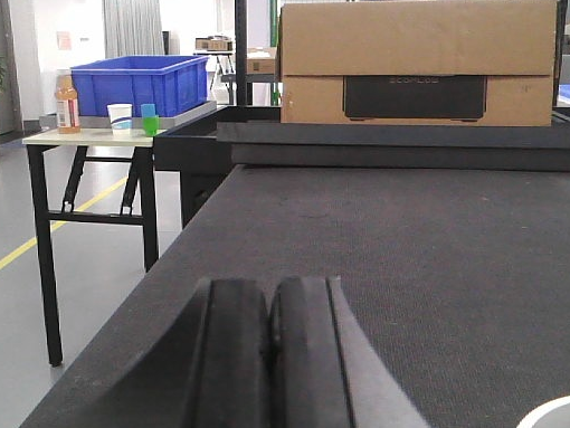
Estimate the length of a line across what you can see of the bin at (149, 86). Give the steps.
Actual span ≈ 46.8 cm
Opposite edges: (75, 86), (207, 86)
Span in pixels = 207 - 75 = 132 px
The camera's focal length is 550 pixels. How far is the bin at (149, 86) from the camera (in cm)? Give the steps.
Distance from the camera = focal length · actual span / span in pixels = 550 · 46.8 / 132 = 195.0 cm
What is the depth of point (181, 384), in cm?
7.7
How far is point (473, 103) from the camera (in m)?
1.04
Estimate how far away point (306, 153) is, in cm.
104.6
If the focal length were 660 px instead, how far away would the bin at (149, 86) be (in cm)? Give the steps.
Distance from the camera = focal length · actual span / span in pixels = 660 · 46.8 / 132 = 234.0 cm
